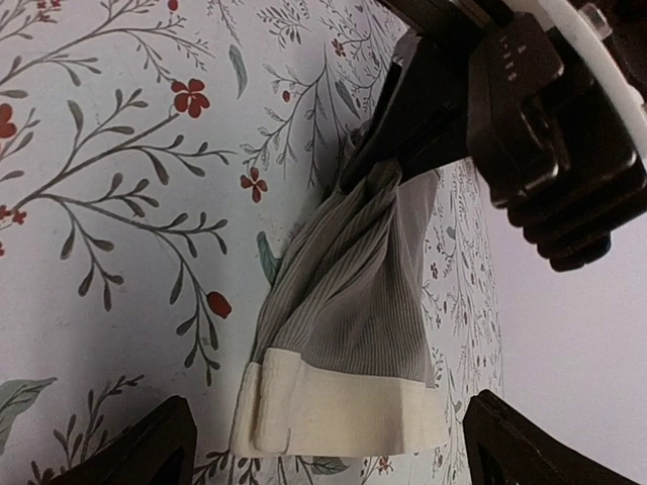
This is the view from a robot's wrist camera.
the point at (x=296, y=354) observed depth: 0.12 m
the point at (x=150, y=171) distance from viewpoint: 0.10 m
distance camera to the point at (x=274, y=202): 0.15 m
sensor-to-point at (x=615, y=186) distance: 0.04 m
distance from the point at (x=150, y=171) to the point at (x=615, y=186): 0.12 m
